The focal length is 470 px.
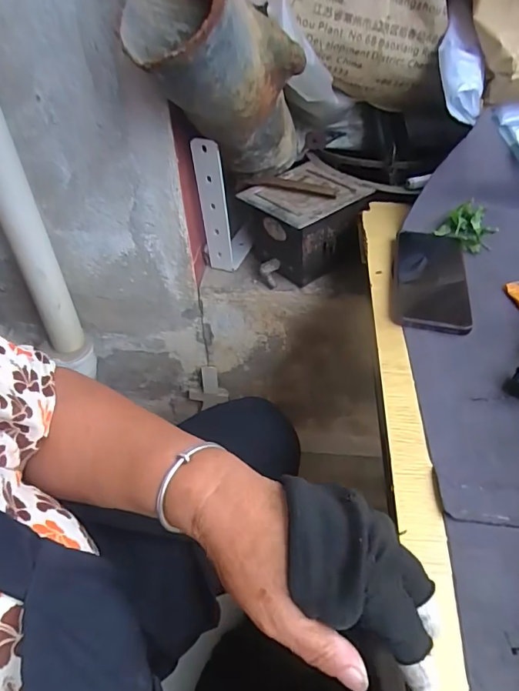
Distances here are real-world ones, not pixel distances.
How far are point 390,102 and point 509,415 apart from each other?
48.1 centimetres

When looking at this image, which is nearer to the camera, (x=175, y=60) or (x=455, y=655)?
(x=455, y=655)

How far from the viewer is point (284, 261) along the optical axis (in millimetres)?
679

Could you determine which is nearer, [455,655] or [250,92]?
[455,655]

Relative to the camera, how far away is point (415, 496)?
35.0cm

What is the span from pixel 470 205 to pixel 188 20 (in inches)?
15.45

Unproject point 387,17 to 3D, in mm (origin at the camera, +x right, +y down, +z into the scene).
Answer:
(150, -384, 548)

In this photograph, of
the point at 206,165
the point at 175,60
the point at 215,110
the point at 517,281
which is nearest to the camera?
the point at 175,60

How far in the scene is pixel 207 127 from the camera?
1.713ft

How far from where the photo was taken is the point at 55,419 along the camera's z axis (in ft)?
1.045

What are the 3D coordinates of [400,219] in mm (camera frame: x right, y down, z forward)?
(183, -164, 610)

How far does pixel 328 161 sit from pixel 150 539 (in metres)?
0.568

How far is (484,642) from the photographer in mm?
282

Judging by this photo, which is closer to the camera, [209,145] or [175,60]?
[175,60]

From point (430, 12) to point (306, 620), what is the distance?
63.3 centimetres

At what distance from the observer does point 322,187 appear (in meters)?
0.638

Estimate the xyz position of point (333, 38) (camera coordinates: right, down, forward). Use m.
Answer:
(0.086, -0.356, 0.543)

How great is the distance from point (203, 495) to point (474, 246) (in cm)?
46.5

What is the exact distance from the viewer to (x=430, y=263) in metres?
0.741

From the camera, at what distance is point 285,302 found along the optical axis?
684 mm

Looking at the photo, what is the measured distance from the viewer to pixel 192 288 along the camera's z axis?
0.683 meters

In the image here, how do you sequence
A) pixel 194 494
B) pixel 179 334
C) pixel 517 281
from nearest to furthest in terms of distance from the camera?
pixel 194 494, pixel 517 281, pixel 179 334

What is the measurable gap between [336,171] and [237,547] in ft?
1.887
